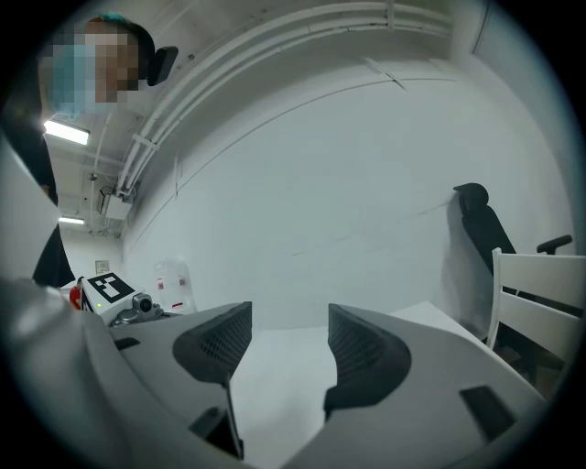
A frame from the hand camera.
**Question:** Depth reading at the spot at pixel <315, 172>?
Options: 2108 millimetres | 1293 millimetres | 792 millimetres | 3439 millimetres
**Answer:** 792 millimetres

**Question:** Of the spot at pixel <357, 289> and the spot at pixel <195, 204>, which one is farther from the camera?
Options: the spot at pixel <195, 204> | the spot at pixel <357, 289>
**Answer:** the spot at pixel <195, 204>

**Question:** Report the point-to-point distance between the spot at pixel <195, 204> and the spot at pixel <315, 172>.
Options: 1145 millimetres | 126 millimetres | 548 millimetres | 262 millimetres
**Answer:** 1145 millimetres

**Question:** Is distance camera to the spot at pixel <231, 237> smaller than 700 millimetres?
Options: No | Yes
**Answer:** No

